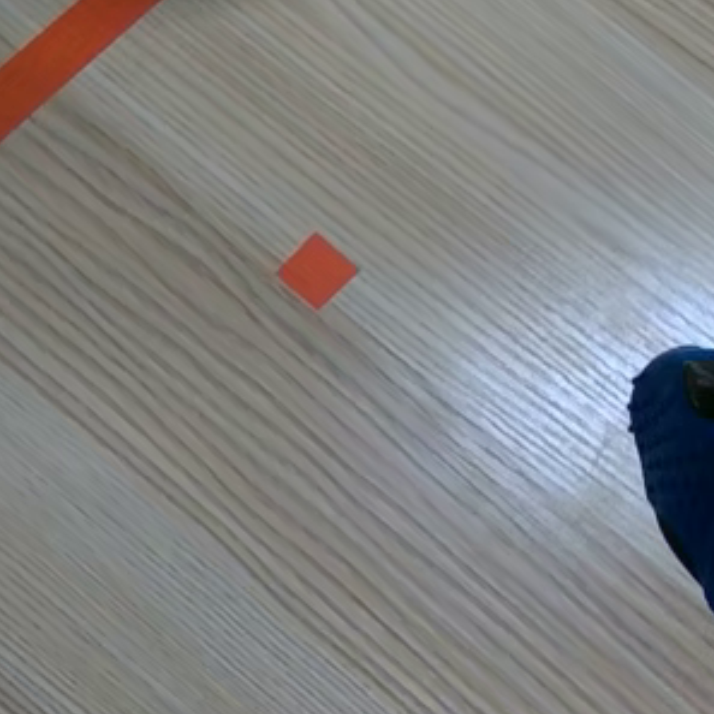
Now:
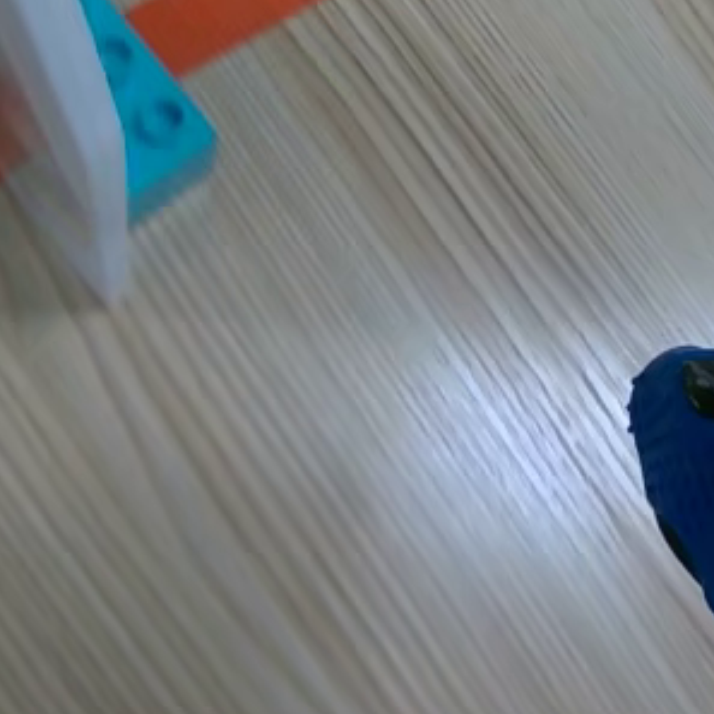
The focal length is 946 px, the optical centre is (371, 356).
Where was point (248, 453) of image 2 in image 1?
[433, 31]
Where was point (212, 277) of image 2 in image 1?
out of view
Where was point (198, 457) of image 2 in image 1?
[406, 39]
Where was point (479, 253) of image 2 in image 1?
out of view
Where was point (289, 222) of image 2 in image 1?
out of view
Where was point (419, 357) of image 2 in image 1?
out of view
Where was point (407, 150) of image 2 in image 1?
out of view
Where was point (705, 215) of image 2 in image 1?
out of view
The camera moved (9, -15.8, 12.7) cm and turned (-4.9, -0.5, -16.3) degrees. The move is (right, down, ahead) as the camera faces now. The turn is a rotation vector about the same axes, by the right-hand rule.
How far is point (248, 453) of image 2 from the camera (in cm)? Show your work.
Match in image 1: (433, 31)
Lens distortion: small
Corrected for the turn = (433, 31) rotated by (4.9, 0.5, 16.3) degrees = (547, -29)
Parallax in y = -29 - 453 = -482 px
Pixels from centre = -29 - 356 = -385 px
Depth = (focal length * move down - pixels from centre * move ahead) / parallax = (946 * (-15.8) - (-385) * 12.7) / (-482) = (-14946.8 - (-4889.5)) / (-482) = -10057.3 / (-482) = 20.9 cm
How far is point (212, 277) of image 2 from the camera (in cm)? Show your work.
Match in image 1: out of view, so can't triangulate
Depth by eye ~ 21.1 cm
